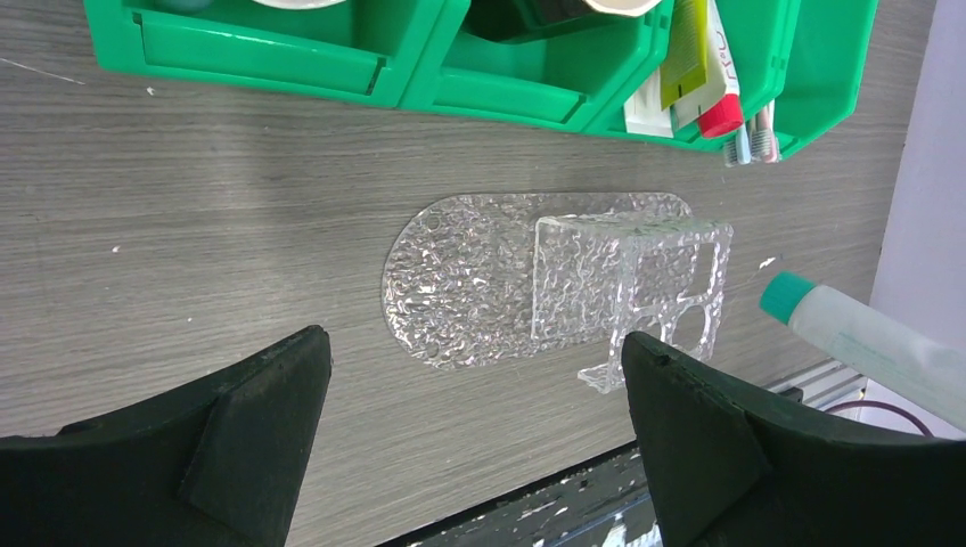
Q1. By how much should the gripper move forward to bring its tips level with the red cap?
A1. 198 mm

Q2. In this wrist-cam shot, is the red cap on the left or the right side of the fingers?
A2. right

